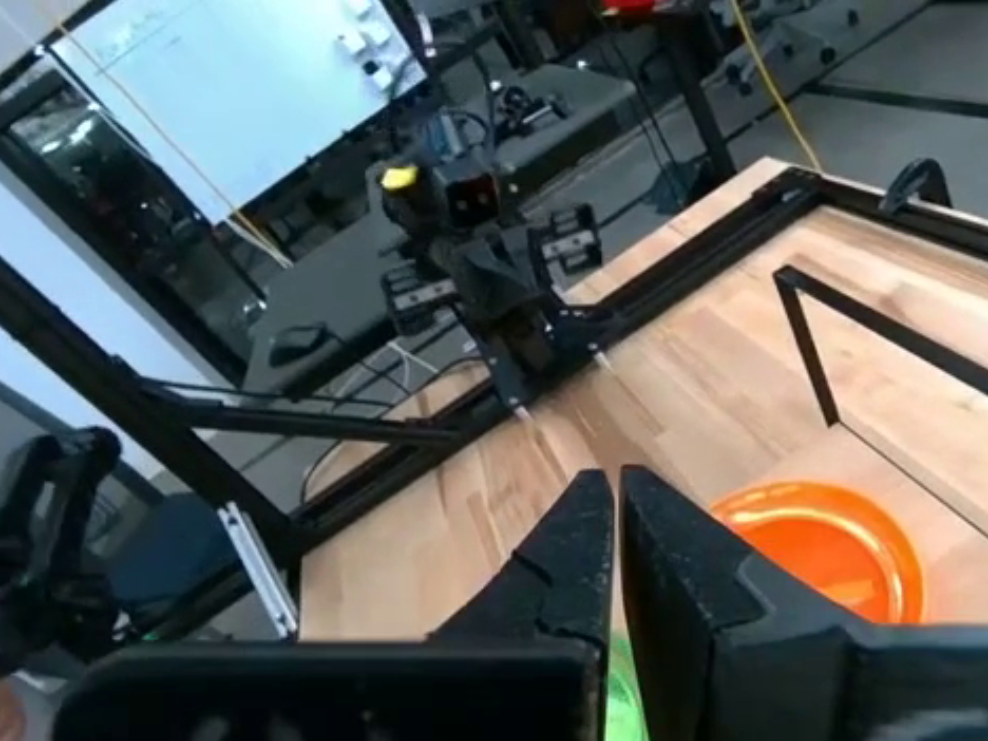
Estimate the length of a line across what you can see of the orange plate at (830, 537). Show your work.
Physical size: about 12.0 cm
Opposite edges: (754, 488), (923, 596)
Size in pixels = sqrt((923 - 754)^2 + (596 - 488)^2) = 201 px
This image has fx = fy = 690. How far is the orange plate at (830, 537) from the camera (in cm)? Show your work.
Distance = focal length * physical size / size in pixels = 690 * 12.0 / 201 = 41.2 cm
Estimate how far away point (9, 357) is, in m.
2.317
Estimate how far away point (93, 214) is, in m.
3.157
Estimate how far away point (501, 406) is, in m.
0.790
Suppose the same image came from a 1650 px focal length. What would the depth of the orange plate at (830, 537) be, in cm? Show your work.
Distance = focal length * physical size / size in pixels = 1650 * 12.0 / 201 = 98.5 cm
